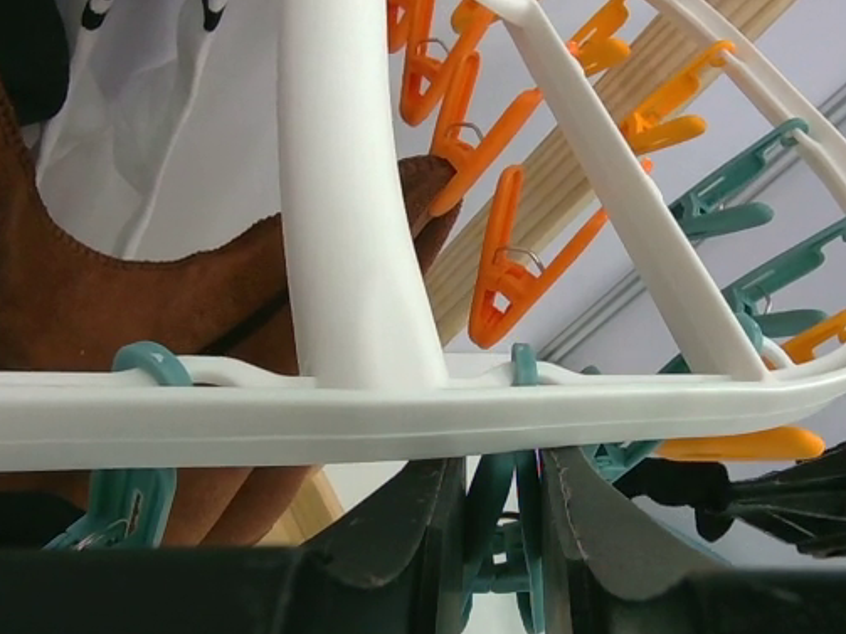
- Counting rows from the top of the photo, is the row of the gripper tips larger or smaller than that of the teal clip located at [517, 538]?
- smaller
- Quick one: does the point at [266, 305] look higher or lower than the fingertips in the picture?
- higher
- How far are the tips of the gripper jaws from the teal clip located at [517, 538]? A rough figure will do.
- about 3 centimetres
